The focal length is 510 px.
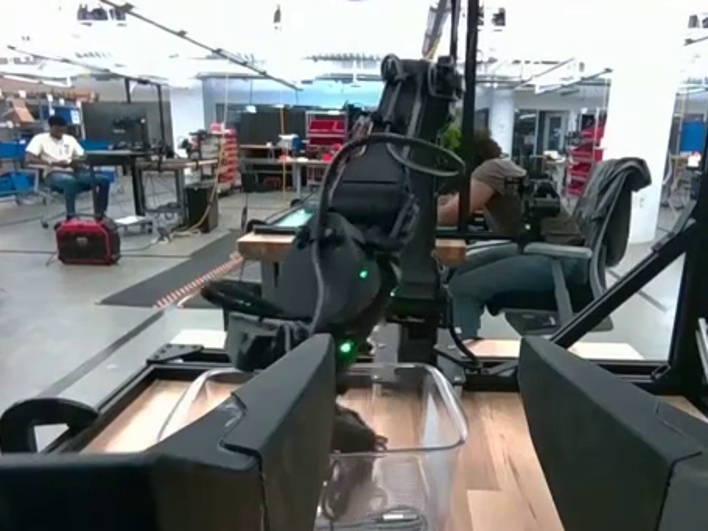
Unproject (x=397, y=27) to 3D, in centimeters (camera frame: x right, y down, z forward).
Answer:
(45.9, -247.0, 522.6)

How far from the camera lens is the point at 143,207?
5681 mm

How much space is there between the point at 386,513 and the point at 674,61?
5.461 meters

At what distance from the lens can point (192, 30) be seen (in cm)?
535.3

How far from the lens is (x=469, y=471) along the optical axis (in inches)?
20.12

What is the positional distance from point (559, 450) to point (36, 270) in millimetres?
5191

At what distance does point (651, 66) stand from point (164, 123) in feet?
16.224

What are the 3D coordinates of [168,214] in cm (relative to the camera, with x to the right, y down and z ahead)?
(-207.2, -57.6, 585.4)

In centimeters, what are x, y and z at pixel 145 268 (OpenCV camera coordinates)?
(-179.9, 2.9, 451.4)

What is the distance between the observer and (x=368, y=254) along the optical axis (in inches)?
15.27

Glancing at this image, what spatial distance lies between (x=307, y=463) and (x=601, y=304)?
2.094 ft

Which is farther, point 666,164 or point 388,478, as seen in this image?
point 666,164

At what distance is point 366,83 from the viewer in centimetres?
540.3

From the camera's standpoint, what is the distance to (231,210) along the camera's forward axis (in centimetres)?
594.8

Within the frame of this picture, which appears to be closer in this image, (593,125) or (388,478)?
(388,478)

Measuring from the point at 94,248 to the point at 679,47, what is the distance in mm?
5642

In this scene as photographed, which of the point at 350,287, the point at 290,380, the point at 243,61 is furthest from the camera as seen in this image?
the point at 243,61

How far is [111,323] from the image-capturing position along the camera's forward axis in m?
3.320

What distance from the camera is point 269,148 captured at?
18.379 feet

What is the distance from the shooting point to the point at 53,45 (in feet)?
17.732

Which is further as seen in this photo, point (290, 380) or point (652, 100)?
point (652, 100)

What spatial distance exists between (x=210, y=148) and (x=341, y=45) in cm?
177.9

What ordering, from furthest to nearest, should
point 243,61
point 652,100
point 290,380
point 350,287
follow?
point 243,61
point 652,100
point 350,287
point 290,380
